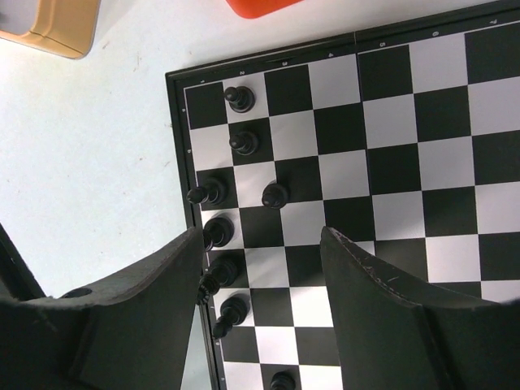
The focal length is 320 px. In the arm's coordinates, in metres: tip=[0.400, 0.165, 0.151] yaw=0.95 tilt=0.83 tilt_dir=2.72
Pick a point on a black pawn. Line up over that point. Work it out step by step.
Black pawn: at (275, 197)
Where the gripper would land: (292, 207)
Error right in the picture ~ -0.012 m
Error up in the picture ~ 0.008 m
Picture right, in the arm's axes = (cos(yaw), sin(yaw)) = (cos(0.95), sin(0.95)) = (0.582, 0.813)
Picture up, in the arm's axes = (-sin(yaw), cos(yaw)) = (-0.813, 0.582)
Move = error right * picture right + error up * picture up = -0.012 * (0.582, 0.813) + 0.008 * (-0.813, 0.582) = (-0.013, -0.005) m
Target = tip + move = (0.400, 0.165) + (-0.013, -0.005) = (0.387, 0.160) m
Distance to move = sqrt((-0.013)**2 + (-0.005)**2) = 0.014 m
Already lined up (within 0.02 m)? 0.014 < 0.02, so yes
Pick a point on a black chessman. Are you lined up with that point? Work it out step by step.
Black chessman: at (240, 97)
Where the gripper would land: (292, 207)
Error right in the picture ~ -0.037 m
Error up in the picture ~ 0.085 m
Picture right, in the arm's axes = (cos(yaw), sin(yaw)) = (cos(0.95), sin(0.95)) = (0.582, 0.813)
Picture up, in the arm's axes = (-sin(yaw), cos(yaw)) = (-0.813, 0.582)
Move = error right * picture right + error up * picture up = -0.037 * (0.582, 0.813) + 0.085 * (-0.813, 0.582) = (-0.091, 0.019) m
Target = tip + move = (0.400, 0.165) + (-0.091, 0.019) = (0.309, 0.184) m
Distance to move = sqrt((-0.091)**2 + 0.019**2) = 0.093 m
Lined up (within 0.02 m)? 0.093 >= 0.02, so no
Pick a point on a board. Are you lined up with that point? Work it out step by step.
Board: at (387, 126)
Where the gripper would land: (292, 207)
Error right in the picture ~ 0.070 m
Error up in the picture ~ 0.061 m
Picture right, in the arm's axes = (cos(yaw), sin(yaw)) = (cos(0.95), sin(0.95)) = (0.582, 0.813)
Picture up, in the arm's axes = (-sin(yaw), cos(yaw)) = (-0.813, 0.582)
Move = error right * picture right + error up * picture up = 0.070 * (0.582, 0.813) + 0.061 * (-0.813, 0.582) = (-0.009, 0.092) m
Target = tip + move = (0.400, 0.165) + (-0.009, 0.092) = (0.391, 0.257) m
Distance to move = sqrt((-0.009)**2 + 0.092**2) = 0.092 m
Lined up (within 0.02 m)? 0.092 >= 0.02, so no
